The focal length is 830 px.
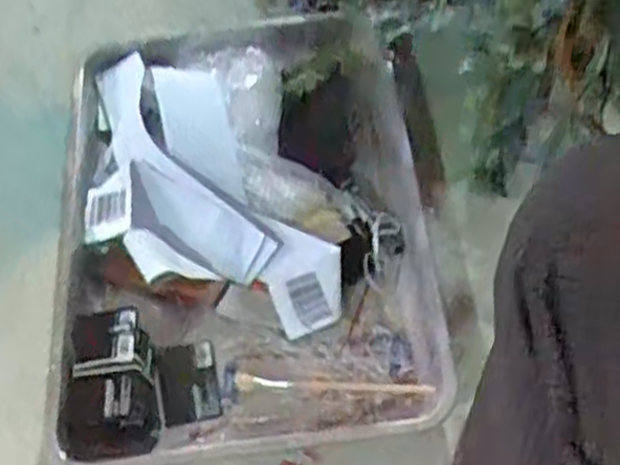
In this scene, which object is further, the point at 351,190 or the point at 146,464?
the point at 351,190

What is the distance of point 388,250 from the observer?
792 millimetres

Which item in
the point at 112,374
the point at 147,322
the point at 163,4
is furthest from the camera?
the point at 163,4

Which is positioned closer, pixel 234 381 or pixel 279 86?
pixel 234 381

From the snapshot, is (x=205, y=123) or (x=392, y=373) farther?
(x=205, y=123)

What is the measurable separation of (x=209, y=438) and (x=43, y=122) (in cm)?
43.4

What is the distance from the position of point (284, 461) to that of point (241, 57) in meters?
0.436

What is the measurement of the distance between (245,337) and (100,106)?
338 millimetres

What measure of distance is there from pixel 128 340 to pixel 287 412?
14.9 cm

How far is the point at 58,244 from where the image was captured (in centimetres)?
81.7

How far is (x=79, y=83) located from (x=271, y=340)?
386mm

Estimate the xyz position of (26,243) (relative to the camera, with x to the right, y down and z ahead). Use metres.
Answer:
(-0.281, 0.011, 0.833)

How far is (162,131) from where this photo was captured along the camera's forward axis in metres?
0.816

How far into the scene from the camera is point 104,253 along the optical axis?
813mm

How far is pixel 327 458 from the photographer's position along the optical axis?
0.699m

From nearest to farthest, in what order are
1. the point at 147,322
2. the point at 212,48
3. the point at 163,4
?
1. the point at 147,322
2. the point at 212,48
3. the point at 163,4

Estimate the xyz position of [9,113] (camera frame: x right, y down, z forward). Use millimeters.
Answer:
(-351, -139, 979)

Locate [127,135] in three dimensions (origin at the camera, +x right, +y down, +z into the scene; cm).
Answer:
(-18.7, -9.9, 85.3)

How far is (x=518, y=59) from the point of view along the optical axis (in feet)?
2.239

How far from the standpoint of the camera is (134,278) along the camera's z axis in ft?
2.627

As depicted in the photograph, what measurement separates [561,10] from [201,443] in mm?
467

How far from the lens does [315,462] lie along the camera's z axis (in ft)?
2.301

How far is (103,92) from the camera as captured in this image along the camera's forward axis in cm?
92.7
